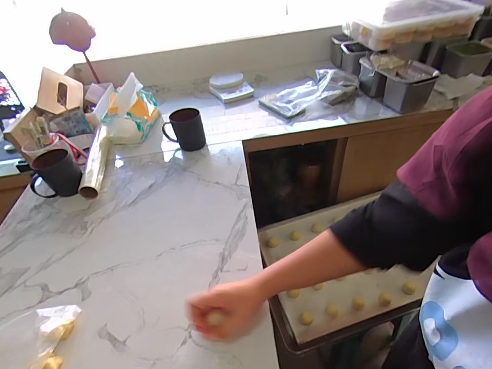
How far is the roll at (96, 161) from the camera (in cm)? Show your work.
Edge pixels: (106, 126), (86, 198)
Real span ≈ 21.3 cm
Span in the image = sqrt((106 - 86)^2 + (198 - 126)^2) = 75 px
Focal length ≈ 270 px
Depth = focal length * real span / span in the image = 270 * 21.3 / 75 = 76.7 cm
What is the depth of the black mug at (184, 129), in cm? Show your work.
Edge pixels: (187, 107), (187, 151)
Real span ≈ 12.6 cm
Span in the image = 151 - 107 = 44 px
Depth = focal length * real span / span in the image = 270 * 12.6 / 44 = 77.3 cm
